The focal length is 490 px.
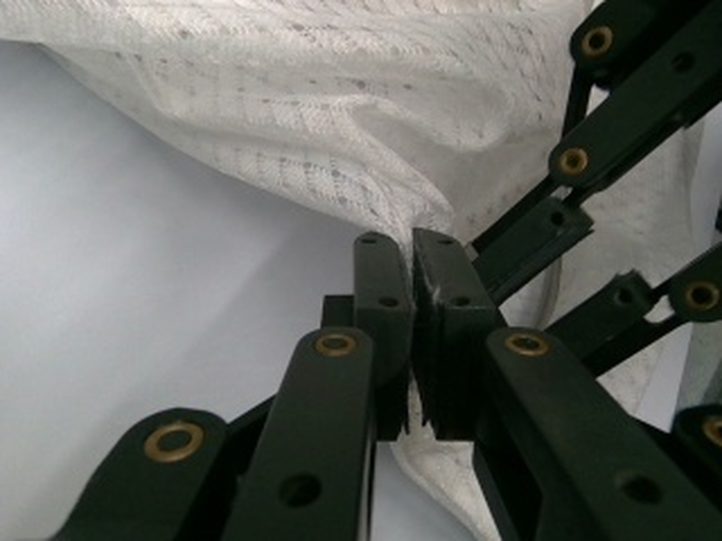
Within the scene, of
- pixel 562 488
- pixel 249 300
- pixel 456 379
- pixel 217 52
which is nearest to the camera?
pixel 562 488

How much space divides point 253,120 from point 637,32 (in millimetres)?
81

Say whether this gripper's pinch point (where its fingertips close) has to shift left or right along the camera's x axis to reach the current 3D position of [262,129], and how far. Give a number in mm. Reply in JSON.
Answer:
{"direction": "left", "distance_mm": 35}

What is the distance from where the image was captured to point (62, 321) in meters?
0.12

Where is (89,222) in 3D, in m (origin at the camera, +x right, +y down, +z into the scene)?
(-0.073, -0.013, 0.132)

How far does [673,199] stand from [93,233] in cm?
21.4

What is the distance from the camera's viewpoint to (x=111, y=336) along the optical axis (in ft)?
0.41

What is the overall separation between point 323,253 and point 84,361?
0.225 ft

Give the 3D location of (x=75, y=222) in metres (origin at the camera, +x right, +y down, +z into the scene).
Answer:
(-0.076, -0.013, 0.131)

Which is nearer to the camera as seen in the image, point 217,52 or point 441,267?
point 441,267

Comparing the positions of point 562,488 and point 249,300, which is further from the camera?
point 249,300

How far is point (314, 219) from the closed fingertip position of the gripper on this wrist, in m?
0.05

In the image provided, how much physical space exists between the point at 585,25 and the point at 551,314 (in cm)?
9.5

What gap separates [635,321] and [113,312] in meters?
0.12

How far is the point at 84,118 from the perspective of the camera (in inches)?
5.57

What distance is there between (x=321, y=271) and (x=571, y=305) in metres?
0.09

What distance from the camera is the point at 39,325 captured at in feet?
0.39

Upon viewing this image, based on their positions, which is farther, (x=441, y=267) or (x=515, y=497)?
(x=441, y=267)

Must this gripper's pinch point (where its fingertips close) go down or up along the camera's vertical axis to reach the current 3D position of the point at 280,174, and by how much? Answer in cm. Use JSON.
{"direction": "up", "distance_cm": 2.5}

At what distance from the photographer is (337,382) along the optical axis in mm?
63

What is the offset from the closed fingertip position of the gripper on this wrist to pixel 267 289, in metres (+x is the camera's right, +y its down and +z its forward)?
(-0.039, 0.003, 0.029)

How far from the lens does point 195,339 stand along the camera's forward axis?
0.426 feet

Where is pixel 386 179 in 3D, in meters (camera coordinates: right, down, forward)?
(0.006, -0.020, 0.105)

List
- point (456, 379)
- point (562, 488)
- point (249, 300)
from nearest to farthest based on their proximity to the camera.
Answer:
point (562, 488) → point (456, 379) → point (249, 300)

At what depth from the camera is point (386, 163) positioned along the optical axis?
105 millimetres

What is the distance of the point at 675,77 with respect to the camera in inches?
3.32

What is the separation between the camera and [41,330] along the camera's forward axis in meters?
0.12
